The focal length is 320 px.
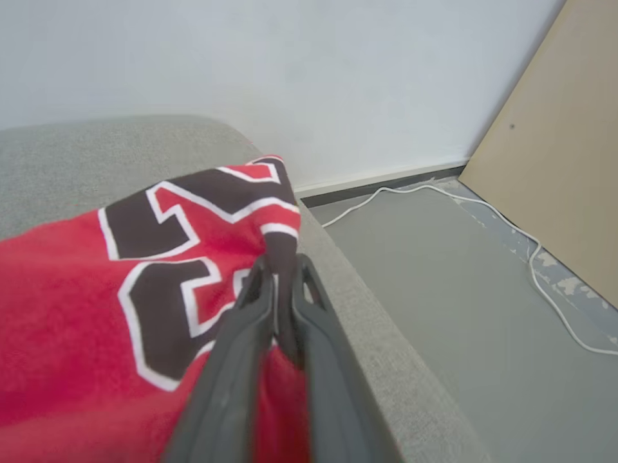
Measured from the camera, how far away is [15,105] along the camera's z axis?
0.961 feet

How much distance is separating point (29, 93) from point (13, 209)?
22.4 cm

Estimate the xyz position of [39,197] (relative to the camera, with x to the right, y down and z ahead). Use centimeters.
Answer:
(-16.2, -2.1, 17.9)

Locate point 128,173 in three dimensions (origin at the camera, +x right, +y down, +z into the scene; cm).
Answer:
(-12.8, -4.1, 21.6)

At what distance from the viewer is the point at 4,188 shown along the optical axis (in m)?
0.17

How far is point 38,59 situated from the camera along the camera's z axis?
315mm

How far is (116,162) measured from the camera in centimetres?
22.0

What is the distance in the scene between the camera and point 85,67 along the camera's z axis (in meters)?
0.34

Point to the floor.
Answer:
[429, 290]

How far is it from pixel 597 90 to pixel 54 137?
765mm

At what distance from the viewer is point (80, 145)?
220 mm

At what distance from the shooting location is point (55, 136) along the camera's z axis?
0.715 feet

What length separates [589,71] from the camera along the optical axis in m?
0.54
